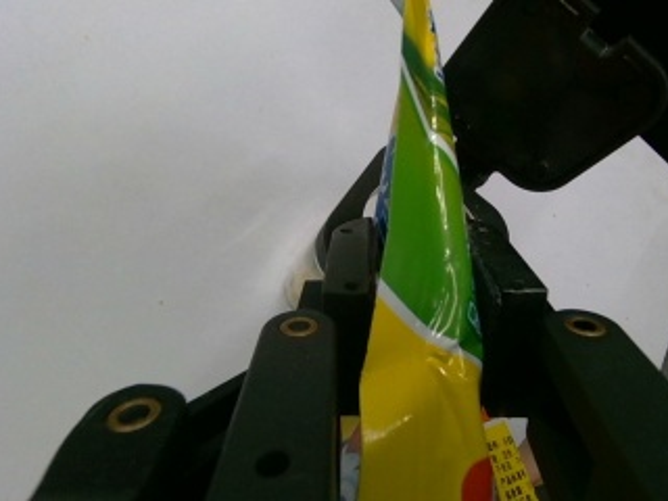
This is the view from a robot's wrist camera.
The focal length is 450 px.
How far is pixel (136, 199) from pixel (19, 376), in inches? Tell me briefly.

It's about 3.8 in.

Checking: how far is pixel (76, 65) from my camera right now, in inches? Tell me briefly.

10.1 in or so.

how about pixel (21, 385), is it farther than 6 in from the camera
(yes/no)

Yes

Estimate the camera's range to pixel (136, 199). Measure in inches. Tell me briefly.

I'd estimate 9.6 in.

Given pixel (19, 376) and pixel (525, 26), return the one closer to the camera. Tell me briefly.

Looks like pixel (525, 26).

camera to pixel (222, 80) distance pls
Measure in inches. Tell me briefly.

Approximately 11.1 in.

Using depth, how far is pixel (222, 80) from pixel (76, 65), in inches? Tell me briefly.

Around 3.0 in.

